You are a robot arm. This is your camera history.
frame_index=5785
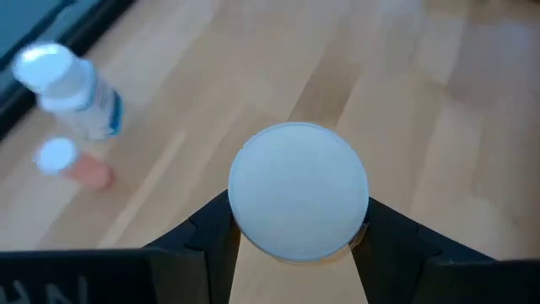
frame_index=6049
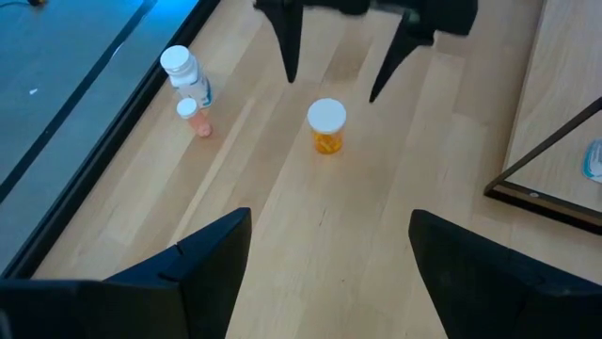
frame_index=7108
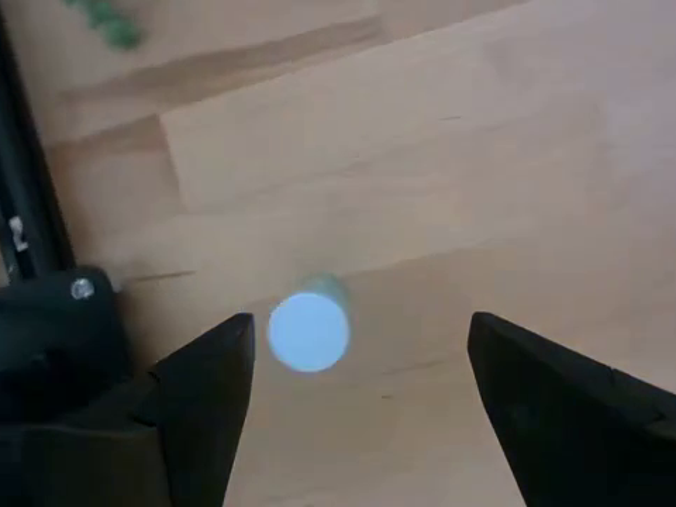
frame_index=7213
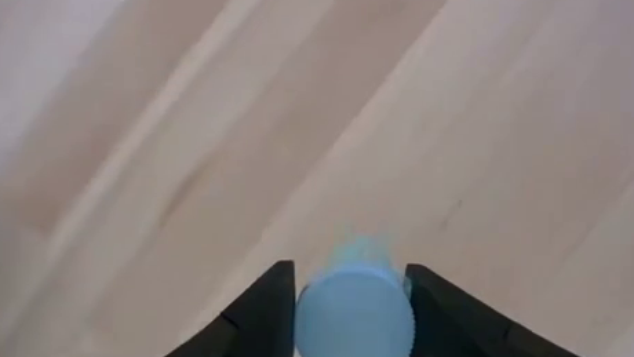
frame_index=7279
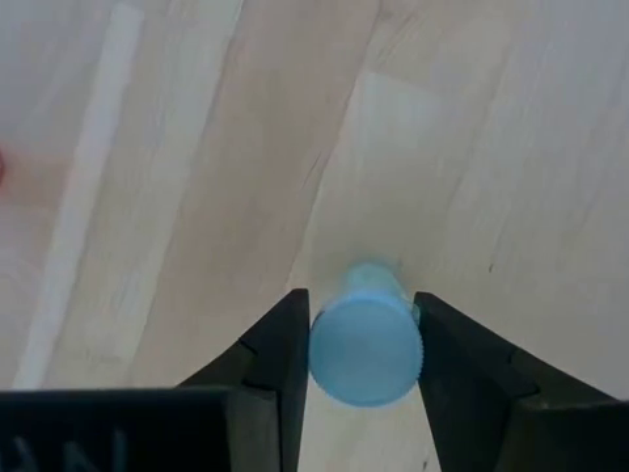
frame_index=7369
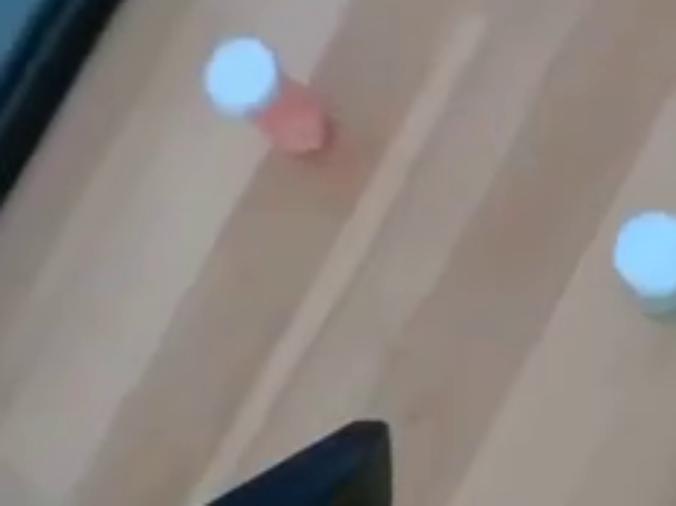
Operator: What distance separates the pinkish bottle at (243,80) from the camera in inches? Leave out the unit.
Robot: 14.1
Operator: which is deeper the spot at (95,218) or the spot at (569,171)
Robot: spot at (95,218)
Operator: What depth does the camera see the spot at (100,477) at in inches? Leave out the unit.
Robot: 16.2
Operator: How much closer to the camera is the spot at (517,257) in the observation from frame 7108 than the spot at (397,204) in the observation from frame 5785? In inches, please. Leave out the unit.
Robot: 1.7
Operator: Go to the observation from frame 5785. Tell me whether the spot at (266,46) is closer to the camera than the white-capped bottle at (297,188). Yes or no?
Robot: No.
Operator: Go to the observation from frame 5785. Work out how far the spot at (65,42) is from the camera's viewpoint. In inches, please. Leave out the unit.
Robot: 11.5
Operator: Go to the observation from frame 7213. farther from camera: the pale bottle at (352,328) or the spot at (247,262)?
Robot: spot at (247,262)
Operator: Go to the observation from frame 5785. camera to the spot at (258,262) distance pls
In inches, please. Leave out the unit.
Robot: 9.1
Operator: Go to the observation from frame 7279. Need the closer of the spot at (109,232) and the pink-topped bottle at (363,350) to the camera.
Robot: pink-topped bottle at (363,350)
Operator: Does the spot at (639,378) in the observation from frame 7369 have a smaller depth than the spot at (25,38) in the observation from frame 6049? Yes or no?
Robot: Yes.
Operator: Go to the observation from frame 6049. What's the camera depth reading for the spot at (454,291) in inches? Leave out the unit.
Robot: 3.1
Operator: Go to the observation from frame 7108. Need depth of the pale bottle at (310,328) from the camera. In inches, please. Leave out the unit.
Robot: 5.8
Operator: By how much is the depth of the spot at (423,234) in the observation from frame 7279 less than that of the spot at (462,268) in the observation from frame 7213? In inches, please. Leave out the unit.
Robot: 3.5
